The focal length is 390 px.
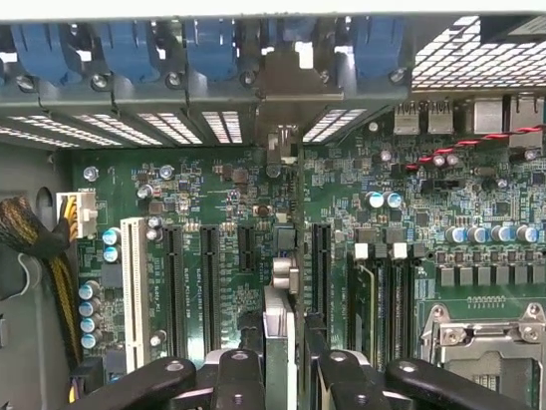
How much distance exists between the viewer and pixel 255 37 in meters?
0.106

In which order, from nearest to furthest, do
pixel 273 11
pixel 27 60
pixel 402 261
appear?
pixel 273 11 → pixel 27 60 → pixel 402 261

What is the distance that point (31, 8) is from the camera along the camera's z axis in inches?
2.53

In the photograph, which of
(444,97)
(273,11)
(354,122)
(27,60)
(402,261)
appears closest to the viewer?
(273,11)

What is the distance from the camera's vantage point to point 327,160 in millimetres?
219

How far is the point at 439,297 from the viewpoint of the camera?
8.82 inches

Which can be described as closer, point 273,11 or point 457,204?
point 273,11

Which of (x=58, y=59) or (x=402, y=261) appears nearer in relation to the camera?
(x=58, y=59)

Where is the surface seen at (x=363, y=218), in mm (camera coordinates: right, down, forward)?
(50, 8, 221)

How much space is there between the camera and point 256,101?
4.32 inches

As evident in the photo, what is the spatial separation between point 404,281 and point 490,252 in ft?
0.173

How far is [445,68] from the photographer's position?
15.5 centimetres

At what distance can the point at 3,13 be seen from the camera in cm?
6.4

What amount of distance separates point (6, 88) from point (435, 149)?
0.655 feet

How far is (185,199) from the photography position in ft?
0.704

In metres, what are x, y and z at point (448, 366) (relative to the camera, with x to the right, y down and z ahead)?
(0.100, 0.092, 0.223)

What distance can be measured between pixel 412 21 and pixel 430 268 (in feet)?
0.523

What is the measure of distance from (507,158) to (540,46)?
0.104m

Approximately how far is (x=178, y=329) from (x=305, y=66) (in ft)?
0.536

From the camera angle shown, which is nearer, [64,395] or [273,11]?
[273,11]

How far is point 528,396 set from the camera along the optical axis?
0.228m

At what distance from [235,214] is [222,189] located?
1.6 centimetres

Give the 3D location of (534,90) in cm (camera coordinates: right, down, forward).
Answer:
(12.2, -5.4, 18.8)
